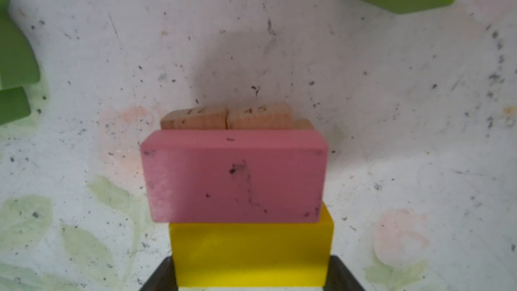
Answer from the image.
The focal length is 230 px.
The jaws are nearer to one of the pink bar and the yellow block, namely the yellow block.
